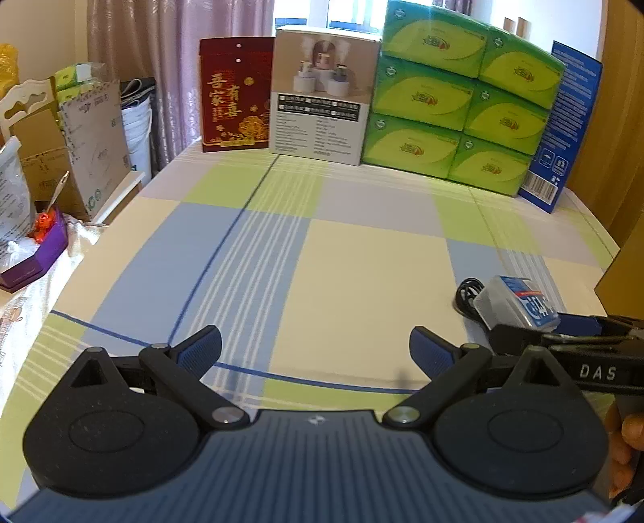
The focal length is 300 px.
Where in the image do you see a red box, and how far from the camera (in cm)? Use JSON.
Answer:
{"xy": [236, 93], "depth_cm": 34.3}

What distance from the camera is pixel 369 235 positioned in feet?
0.955

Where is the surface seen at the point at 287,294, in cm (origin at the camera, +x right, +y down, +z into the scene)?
(-2.2, 2.9, 22.8)

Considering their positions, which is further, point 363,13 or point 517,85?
point 363,13

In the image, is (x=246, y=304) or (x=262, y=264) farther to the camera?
(x=262, y=264)

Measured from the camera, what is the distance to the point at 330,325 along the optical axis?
211 millimetres

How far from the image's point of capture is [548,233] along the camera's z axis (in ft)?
1.115

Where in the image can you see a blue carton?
(564, 128)

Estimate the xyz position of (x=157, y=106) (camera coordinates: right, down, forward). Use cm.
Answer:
(-72.9, -69.2, 111.4)

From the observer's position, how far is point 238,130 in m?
0.386

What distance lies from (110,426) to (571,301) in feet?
1.273

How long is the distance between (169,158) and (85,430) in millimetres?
1530

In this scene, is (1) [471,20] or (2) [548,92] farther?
(2) [548,92]

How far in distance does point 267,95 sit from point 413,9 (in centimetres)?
22.3

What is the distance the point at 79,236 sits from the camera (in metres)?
0.616

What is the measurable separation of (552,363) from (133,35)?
168.5 centimetres

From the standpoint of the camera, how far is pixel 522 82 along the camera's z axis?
279 millimetres

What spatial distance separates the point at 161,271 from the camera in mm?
229

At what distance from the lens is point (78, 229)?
63.6cm

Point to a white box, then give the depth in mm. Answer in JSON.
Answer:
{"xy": [322, 96], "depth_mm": 345}
